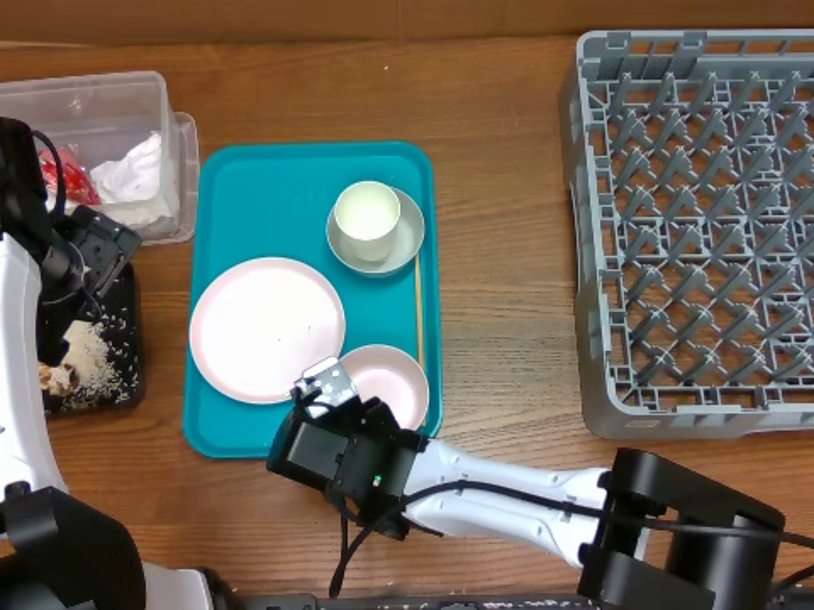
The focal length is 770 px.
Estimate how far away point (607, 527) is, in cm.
46.4
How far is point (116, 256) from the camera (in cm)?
68.7
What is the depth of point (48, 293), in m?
0.623
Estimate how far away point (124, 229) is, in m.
0.709
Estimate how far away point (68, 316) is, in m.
0.667
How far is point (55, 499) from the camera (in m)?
0.400
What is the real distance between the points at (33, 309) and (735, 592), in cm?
46.9
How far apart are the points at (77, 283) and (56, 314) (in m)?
0.040
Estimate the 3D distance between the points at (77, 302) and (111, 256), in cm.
4.9
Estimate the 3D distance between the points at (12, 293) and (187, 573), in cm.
30.6
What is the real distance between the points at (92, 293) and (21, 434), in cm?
27.8
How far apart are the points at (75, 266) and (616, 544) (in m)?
0.468
